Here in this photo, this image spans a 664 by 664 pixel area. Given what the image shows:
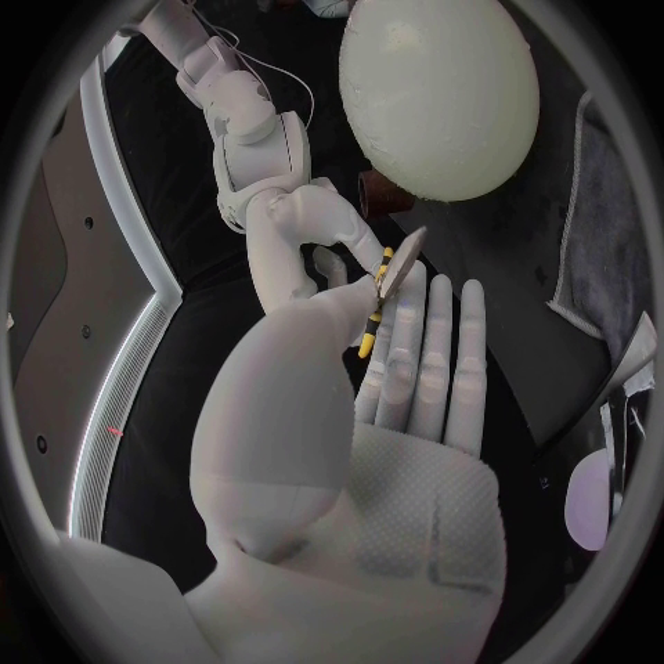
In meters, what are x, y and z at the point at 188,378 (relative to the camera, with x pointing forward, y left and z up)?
(0.724, 0.685, -0.180)

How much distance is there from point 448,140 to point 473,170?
25 mm

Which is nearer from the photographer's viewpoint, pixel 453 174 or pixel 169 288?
pixel 453 174

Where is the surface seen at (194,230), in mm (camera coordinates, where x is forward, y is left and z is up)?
(932, 880, 509)

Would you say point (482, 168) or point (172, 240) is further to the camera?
point (172, 240)

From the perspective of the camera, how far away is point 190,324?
38.06 inches

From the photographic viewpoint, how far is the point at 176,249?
3.135ft

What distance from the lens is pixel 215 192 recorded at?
84.8cm

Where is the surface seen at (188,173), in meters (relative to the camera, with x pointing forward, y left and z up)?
(0.730, 0.818, 0.712)

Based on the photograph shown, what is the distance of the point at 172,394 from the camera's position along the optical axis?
26.88 inches

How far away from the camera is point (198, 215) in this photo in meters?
0.888

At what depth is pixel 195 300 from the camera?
1.105 metres

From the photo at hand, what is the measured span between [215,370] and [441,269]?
2.813ft

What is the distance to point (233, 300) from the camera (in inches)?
38.54

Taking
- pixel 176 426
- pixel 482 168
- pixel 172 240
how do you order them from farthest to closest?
pixel 172 240
pixel 176 426
pixel 482 168

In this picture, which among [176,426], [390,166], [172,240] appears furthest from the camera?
[172,240]

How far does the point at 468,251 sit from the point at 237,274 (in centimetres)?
121.2

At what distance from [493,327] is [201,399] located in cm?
90.5

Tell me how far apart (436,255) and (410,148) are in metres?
0.252

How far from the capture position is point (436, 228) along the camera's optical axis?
0.284 metres

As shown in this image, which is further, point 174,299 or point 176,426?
point 174,299

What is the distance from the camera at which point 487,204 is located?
15.7 centimetres

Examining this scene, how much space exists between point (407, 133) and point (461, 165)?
3.6 cm
